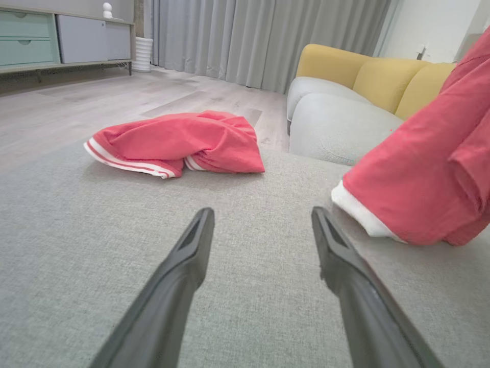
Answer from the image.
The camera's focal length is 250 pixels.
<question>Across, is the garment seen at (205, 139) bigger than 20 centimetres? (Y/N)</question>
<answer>N</answer>
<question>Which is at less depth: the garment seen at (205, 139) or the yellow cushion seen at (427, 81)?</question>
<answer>the garment</answer>
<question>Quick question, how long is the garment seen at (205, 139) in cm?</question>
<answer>20.3 centimetres</answer>
